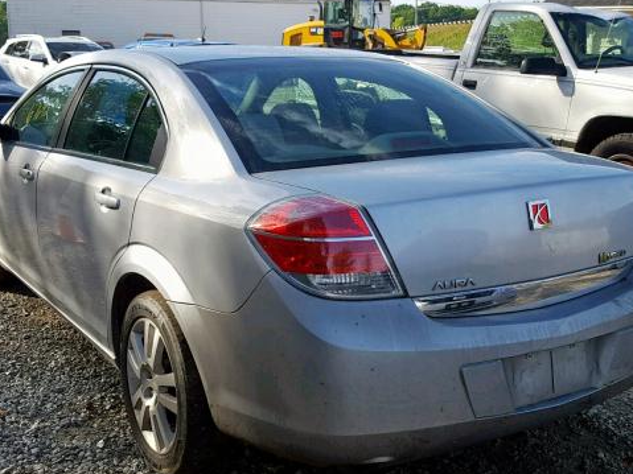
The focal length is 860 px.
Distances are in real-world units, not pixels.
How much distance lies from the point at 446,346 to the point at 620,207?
3.03ft

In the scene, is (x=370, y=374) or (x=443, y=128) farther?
(x=443, y=128)

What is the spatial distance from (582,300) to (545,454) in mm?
909

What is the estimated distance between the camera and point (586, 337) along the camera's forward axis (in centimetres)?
280

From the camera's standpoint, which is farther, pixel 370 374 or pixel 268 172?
pixel 268 172

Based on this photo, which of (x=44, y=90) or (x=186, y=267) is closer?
(x=186, y=267)

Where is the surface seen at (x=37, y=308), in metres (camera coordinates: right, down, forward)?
(-1.75, 0.45, 5.40)

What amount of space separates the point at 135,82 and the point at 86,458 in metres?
1.59

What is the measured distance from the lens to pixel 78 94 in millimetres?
4201

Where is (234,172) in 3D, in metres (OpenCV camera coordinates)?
(-0.28, -0.22, 2.98)

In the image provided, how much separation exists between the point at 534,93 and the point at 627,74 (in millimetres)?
885

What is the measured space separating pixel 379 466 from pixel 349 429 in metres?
0.25

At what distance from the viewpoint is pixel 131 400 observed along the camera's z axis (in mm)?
3401

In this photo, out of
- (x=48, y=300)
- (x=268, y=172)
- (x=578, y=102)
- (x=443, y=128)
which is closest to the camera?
(x=268, y=172)

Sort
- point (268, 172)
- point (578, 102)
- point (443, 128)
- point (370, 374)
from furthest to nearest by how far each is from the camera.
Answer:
point (578, 102)
point (443, 128)
point (268, 172)
point (370, 374)

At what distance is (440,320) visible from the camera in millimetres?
2602

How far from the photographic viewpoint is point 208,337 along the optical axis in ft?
9.14

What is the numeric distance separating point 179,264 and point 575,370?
136 cm

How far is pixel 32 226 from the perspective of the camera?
437cm

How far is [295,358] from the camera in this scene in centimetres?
255

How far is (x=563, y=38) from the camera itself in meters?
8.31

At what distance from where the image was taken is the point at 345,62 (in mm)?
3948

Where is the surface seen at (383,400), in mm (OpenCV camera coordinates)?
(198, 481, 2530)
